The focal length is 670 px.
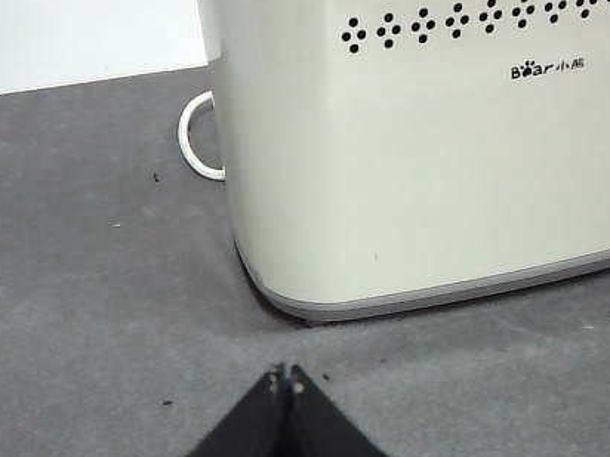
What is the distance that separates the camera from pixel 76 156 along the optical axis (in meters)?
0.56

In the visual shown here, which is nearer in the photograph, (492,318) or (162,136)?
(492,318)

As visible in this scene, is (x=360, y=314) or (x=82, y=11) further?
(x=82, y=11)

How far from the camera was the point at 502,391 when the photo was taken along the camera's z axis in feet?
0.97

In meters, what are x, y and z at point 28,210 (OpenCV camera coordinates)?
(-0.201, -0.013, 0.485)

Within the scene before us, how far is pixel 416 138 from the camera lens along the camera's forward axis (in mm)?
282

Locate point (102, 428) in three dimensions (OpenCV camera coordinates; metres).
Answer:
(-0.090, 0.089, 0.295)

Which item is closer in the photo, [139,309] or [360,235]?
[360,235]

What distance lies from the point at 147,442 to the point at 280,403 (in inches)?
7.77

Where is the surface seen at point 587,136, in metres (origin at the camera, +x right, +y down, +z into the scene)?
(0.124, -0.040, 0.304)

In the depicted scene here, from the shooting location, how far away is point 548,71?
282 mm

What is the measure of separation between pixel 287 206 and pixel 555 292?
0.509 feet

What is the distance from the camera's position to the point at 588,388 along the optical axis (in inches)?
11.64

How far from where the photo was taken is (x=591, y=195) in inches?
12.68

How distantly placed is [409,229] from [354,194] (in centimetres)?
3.4

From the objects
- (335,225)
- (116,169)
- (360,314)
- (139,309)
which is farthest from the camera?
(116,169)

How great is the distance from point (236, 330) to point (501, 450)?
14.3cm

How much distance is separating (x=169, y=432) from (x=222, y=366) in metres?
0.04

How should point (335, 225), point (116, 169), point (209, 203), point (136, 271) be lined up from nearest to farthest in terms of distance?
point (335, 225) → point (136, 271) → point (209, 203) → point (116, 169)

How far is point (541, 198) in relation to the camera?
31.5 cm

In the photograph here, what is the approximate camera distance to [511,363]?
31.2cm

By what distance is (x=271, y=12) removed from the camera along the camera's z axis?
25.4cm

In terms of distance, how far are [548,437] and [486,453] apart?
2.7 cm
